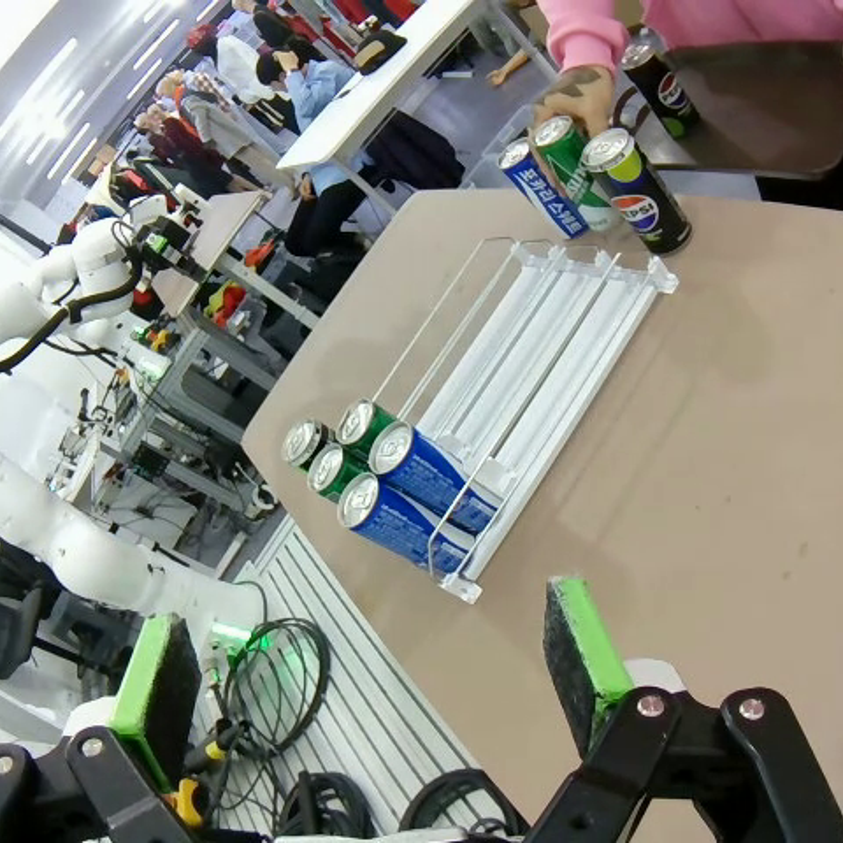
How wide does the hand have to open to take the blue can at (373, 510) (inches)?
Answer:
1.9 in
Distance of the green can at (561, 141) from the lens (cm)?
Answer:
62.6 cm
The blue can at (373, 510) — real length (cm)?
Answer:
12.6 cm
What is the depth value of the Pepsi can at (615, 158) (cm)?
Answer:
54.3 cm
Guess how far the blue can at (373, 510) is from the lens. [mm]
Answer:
529 mm
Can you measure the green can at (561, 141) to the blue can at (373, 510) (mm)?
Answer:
436 mm
